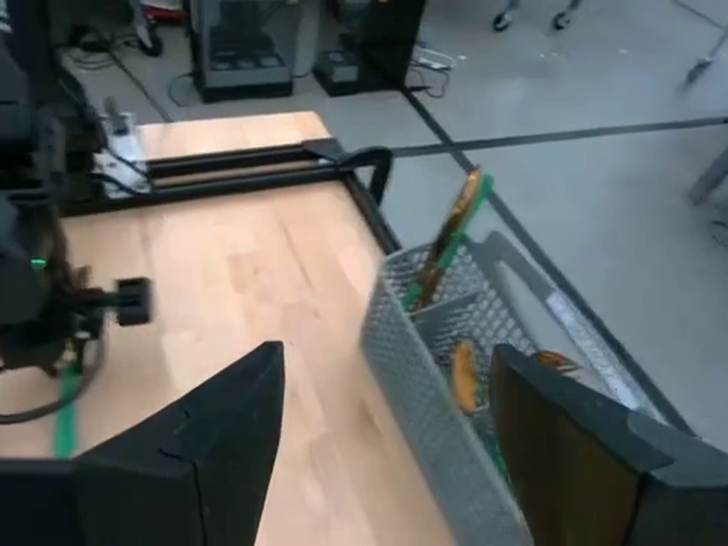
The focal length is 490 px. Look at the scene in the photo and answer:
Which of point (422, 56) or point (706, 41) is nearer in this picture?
point (422, 56)

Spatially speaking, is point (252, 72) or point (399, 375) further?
point (252, 72)

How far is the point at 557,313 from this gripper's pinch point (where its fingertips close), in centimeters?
32.5

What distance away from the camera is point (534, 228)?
7.061ft

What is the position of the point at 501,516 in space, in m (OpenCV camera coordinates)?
(0.103, 0.184, 0.372)

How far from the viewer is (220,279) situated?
59.8 cm

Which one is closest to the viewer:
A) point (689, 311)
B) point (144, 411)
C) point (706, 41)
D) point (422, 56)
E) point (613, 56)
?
point (144, 411)

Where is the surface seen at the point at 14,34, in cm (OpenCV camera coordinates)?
(-27.1, -18.5, 36.5)

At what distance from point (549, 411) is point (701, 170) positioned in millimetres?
3280

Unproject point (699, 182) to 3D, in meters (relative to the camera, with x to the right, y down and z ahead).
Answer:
(1.671, -0.450, 2.506)

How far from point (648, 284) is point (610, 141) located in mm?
1075

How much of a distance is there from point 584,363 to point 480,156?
218.3cm

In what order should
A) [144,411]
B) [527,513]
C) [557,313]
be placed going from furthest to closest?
[144,411]
[557,313]
[527,513]

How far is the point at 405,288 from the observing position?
1.703 ft

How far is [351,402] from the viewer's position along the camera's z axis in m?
0.53

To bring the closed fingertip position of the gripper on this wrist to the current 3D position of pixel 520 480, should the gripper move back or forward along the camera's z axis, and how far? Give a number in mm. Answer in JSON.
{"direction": "back", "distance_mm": 19}

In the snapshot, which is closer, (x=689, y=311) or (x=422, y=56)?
(x=689, y=311)

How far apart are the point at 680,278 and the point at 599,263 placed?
0.36m

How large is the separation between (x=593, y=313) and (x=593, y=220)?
1.901 feet

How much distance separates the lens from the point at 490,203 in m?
2.20

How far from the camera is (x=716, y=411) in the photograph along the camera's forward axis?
1.69 metres

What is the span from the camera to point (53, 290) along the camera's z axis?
38.3 centimetres

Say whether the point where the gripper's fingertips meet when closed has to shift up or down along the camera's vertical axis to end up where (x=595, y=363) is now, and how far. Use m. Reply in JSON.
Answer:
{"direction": "down", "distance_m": 0.048}

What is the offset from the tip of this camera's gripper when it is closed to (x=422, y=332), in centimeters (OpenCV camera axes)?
(5.3, 4.1, 38.8)

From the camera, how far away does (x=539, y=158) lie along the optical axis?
2.52 m

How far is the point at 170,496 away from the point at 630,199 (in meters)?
2.76

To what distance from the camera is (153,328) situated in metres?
0.54
